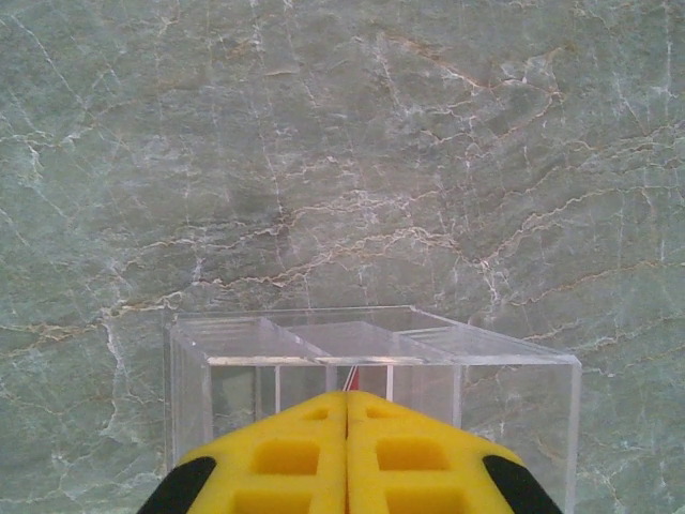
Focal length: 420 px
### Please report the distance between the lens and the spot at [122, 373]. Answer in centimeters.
The estimated depth of the spot at [122, 373] from the camera is 14.7 centimeters.

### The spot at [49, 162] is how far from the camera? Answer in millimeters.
In this image, the depth of the spot at [49, 162] is roughly 137 millimeters.

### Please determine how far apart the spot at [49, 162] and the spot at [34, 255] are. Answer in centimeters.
The distance separating the spot at [49, 162] and the spot at [34, 255] is roughly 3.1 centimeters.

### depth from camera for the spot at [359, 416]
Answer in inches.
The z-distance from the camera to the spot at [359, 416] is 3.0 inches.

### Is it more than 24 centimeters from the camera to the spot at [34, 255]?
No.

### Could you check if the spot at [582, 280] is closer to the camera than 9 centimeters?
No.

